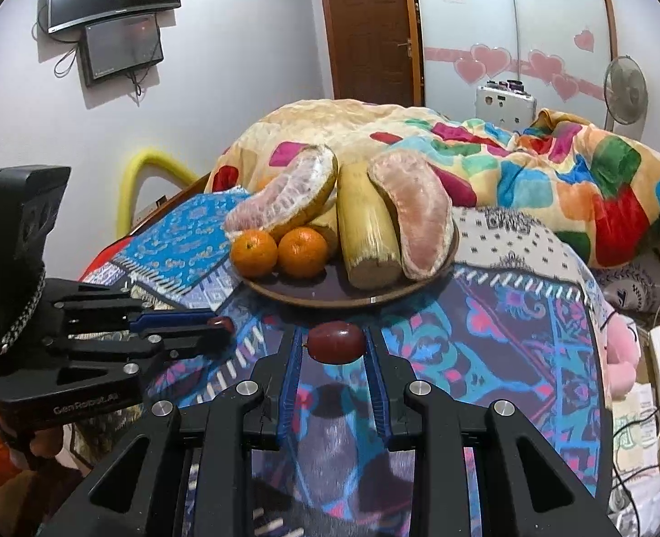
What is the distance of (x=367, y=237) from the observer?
17.2cm

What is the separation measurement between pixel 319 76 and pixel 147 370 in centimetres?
292.5

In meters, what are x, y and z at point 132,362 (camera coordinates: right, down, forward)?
(-0.088, 0.042, 0.098)

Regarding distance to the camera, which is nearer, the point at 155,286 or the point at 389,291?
the point at 389,291

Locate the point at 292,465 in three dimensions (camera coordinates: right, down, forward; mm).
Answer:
(-18, 93, 109)

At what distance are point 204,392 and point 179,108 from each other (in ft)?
4.992

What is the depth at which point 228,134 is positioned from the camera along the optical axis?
1.521 m

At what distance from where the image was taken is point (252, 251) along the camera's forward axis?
7.12 inches

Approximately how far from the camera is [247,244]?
7.19 inches

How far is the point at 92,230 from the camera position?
88.9 cm

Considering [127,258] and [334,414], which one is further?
[127,258]

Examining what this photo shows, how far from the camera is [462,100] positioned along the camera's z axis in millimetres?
1537

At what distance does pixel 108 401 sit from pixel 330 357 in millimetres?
95

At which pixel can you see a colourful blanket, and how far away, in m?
(542, 161), 0.471 m

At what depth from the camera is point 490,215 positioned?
0.246m

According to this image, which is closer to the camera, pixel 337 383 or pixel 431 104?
pixel 337 383

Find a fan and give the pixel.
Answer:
(624,88)

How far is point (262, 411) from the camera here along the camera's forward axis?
70 millimetres

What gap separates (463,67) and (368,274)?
6.660 feet

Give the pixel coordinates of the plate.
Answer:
[333, 293]
